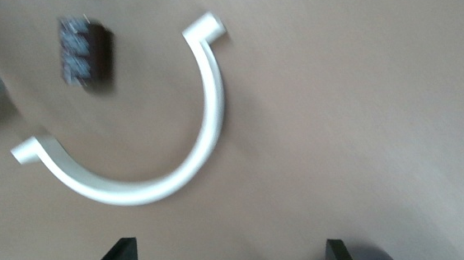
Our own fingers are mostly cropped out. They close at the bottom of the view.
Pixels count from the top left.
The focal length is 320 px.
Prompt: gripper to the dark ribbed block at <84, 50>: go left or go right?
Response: left

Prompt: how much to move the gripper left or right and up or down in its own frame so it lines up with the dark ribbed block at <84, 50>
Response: 11.1 cm to the left, 11.8 cm up

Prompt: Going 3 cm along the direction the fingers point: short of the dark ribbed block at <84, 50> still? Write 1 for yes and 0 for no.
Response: 1

